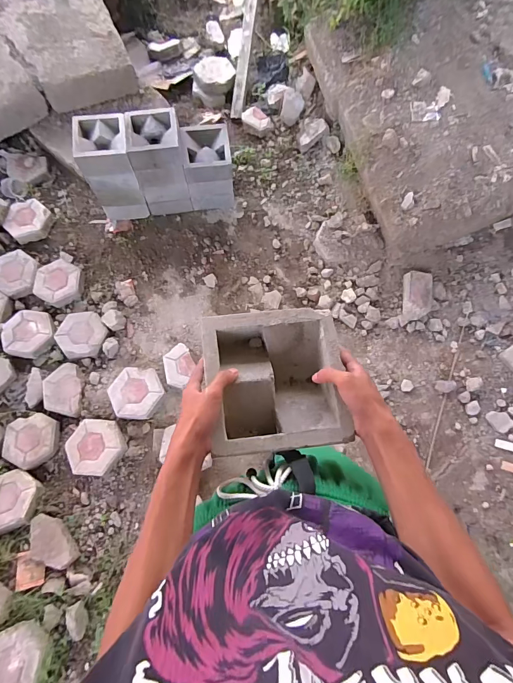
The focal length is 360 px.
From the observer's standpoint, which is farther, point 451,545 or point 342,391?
point 342,391

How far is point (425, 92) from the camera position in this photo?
1432 mm

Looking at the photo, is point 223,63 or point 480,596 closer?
point 480,596

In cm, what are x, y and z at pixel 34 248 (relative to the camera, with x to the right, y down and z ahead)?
(-101.2, -42.6, 164.1)

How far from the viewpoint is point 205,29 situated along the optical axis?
1925mm

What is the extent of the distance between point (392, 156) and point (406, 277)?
0.49 m

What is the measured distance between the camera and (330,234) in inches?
63.80

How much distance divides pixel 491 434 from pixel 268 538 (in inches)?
55.94

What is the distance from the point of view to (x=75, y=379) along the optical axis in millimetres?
1434

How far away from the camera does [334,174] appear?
1687mm

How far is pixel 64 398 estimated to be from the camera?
140.3cm

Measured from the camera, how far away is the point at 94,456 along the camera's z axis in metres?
1.32

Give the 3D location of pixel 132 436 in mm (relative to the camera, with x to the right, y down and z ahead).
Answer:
(-473, 364, 1375)

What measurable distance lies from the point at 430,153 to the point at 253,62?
1106mm

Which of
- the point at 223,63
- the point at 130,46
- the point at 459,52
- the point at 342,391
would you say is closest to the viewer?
the point at 342,391

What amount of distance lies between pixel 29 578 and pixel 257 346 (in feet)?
3.97

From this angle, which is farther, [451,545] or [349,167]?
[349,167]

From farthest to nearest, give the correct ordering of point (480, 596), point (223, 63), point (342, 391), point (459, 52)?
point (223, 63) > point (459, 52) > point (342, 391) > point (480, 596)

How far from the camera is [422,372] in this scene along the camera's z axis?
1.50 m

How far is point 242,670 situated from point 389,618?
0.341 ft

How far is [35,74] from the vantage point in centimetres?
156.1

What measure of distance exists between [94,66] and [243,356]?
1761 millimetres

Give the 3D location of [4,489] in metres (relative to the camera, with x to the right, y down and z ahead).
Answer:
(-0.891, 0.525, 1.273)
